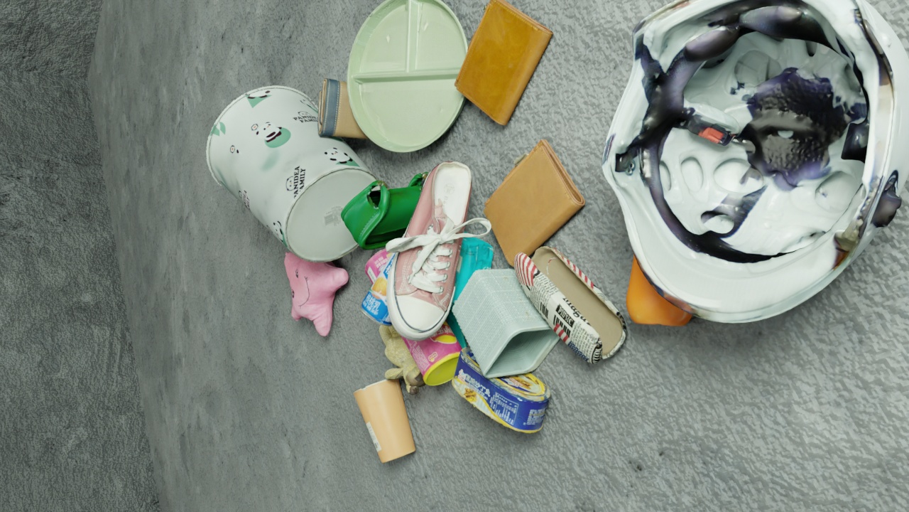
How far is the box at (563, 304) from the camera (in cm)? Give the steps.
Edge pixels: (519, 252), (614, 354)
Physical size parallel to the image plane ≈ 16.0 cm
Size in pixels = sqrt((614 - 519)^2 + (354 - 252)^2) = 139 px
Focal length ≈ 650 px
Distance from the camera = focal length * physical size / size in pixels = 650 * 16.0 / 139 = 74.8 cm
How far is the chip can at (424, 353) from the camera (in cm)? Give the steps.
Edge pixels: (366, 264), (453, 374)
Physical size parallel to the image plane ≈ 20.8 cm
Size in pixels = sqrt((453 - 366)^2 + (374 - 264)^2) = 140 px
Distance from the camera = focal length * physical size / size in pixels = 650 * 20.8 / 140 = 96.6 cm
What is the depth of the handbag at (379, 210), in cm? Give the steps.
Edge pixels: (345, 224), (428, 173)
Physical size parallel to the image plane ≈ 14.7 cm
Size in pixels = sqrt((428 - 345)^2 + (224 - 173)^2) = 97 px
Distance from the camera = focal length * physical size / size in pixels = 650 * 14.7 / 97 = 98.5 cm
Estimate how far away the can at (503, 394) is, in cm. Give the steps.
Edge pixels: (454, 374), (546, 411)
Physical size parallel to the image plane ≈ 12.8 cm
Size in pixels = sqrt((546 - 454)^2 + (411 - 374)^2) = 99 px
Distance from the camera = focal length * physical size / size in pixels = 650 * 12.8 / 99 = 84.0 cm
